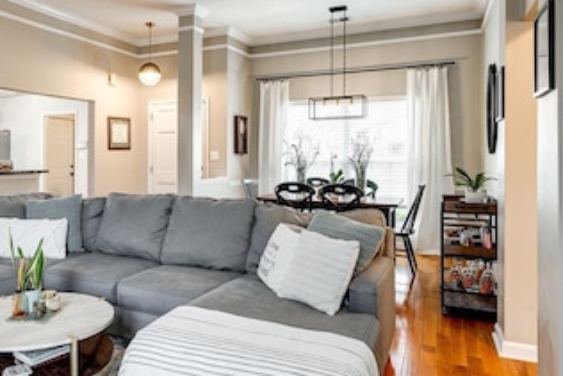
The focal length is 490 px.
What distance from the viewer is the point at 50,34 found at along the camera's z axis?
508 centimetres

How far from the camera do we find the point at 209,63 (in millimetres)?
6549

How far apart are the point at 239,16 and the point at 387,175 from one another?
2.80m

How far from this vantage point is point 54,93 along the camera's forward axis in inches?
205

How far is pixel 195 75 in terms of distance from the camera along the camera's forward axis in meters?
5.60

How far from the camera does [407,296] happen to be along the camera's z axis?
184 inches

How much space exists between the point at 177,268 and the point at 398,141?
13.9 ft

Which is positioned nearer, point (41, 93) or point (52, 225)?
point (52, 225)

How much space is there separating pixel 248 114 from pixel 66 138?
10.8ft

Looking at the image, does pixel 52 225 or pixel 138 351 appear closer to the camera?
pixel 138 351

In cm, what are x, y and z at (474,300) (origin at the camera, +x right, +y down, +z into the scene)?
(141, 83, 416)

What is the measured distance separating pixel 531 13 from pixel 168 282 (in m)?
2.57

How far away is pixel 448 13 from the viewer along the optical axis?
6.17 meters

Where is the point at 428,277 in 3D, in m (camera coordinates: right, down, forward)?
(1.41, 0.88, 5.42)

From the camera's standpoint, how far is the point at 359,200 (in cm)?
488

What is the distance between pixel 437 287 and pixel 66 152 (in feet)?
19.9

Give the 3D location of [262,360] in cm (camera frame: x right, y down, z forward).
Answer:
(-9, 63, 186)

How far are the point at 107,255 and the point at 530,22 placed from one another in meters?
3.10

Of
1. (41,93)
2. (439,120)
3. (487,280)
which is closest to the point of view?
(487,280)

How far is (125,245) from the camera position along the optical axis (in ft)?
11.3

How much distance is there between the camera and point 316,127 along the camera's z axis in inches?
274

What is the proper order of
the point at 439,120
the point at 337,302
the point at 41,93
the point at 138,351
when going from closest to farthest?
the point at 138,351
the point at 337,302
the point at 41,93
the point at 439,120

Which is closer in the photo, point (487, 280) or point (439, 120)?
point (487, 280)
